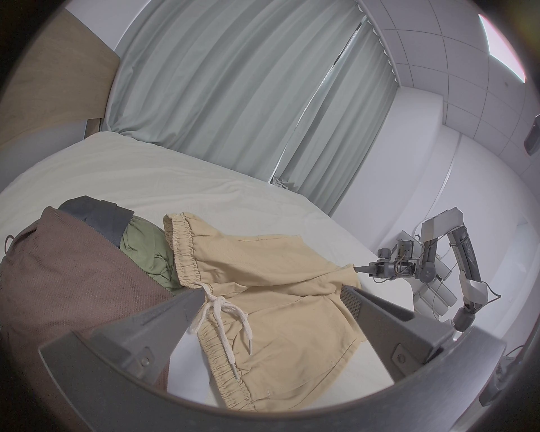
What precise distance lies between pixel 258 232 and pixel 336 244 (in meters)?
0.488

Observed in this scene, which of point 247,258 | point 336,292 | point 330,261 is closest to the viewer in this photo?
point 247,258

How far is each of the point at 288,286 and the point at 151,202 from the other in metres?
0.381

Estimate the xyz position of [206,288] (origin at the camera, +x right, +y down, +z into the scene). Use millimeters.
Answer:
(-79, 90, 161)

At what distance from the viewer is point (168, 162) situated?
593mm

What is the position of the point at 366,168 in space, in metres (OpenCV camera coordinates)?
(1.478, -0.722, 1.908)

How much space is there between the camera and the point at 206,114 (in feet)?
2.734

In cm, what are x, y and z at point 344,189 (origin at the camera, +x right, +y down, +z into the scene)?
(111.1, -40.1, 200.9)

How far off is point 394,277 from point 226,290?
481mm

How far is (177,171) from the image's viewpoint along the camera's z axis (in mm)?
560

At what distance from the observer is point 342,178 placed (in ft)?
6.321

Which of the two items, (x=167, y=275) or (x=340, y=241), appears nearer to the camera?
(x=167, y=275)

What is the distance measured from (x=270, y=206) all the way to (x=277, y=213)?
0.069 m

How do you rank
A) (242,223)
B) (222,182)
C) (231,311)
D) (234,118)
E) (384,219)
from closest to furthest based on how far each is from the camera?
(231,311), (242,223), (222,182), (234,118), (384,219)

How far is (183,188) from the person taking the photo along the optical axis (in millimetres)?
456

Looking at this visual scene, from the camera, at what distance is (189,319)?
0.065 metres

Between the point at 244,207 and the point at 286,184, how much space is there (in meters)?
1.038

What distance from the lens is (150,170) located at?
17.14 inches

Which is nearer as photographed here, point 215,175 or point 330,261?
point 330,261

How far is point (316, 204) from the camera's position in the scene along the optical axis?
76.54 inches

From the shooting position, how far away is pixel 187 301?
0.066 meters

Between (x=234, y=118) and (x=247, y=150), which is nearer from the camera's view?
(x=234, y=118)

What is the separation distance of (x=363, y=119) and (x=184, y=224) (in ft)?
7.274
